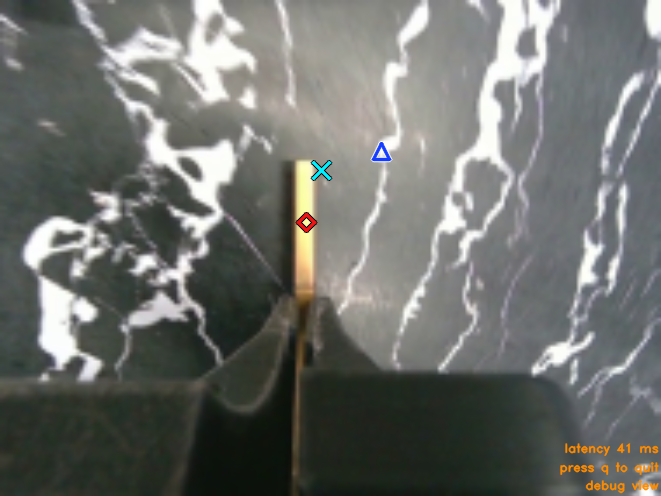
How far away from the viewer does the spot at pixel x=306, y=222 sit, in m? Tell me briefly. Estimated at 0.150 m.
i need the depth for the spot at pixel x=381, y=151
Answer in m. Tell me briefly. The spot at pixel x=381, y=151 sits about 0.155 m away.
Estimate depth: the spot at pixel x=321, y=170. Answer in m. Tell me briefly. It's about 0.153 m away.
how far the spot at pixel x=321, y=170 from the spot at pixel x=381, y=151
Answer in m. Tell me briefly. It's about 0.022 m.
